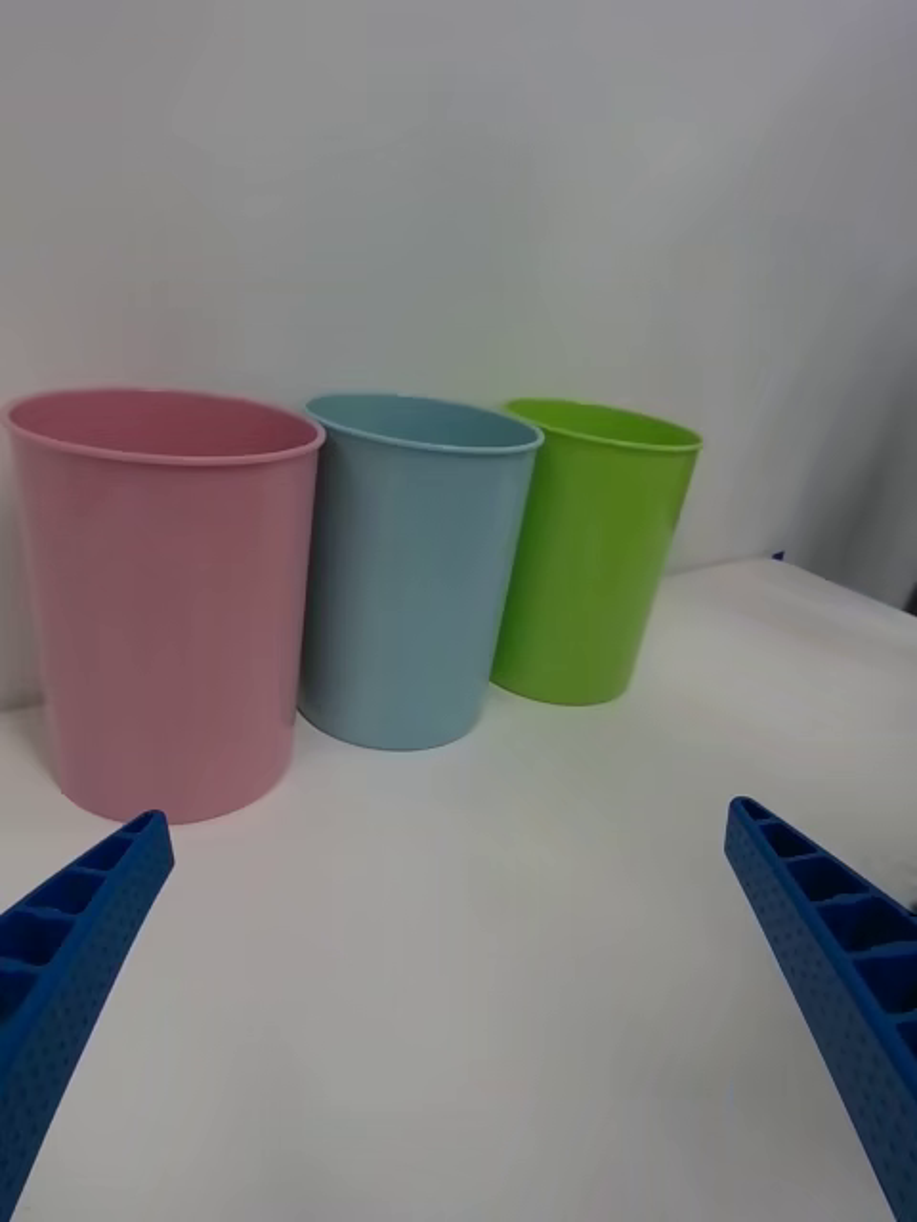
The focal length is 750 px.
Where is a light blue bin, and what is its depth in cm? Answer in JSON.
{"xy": [415, 537], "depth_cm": 46.7}
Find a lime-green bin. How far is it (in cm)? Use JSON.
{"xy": [602, 510], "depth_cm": 55.6}
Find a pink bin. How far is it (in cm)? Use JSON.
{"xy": [167, 575], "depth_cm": 37.8}
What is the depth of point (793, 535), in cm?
109.5
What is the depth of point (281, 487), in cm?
39.4
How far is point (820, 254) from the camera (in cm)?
84.8
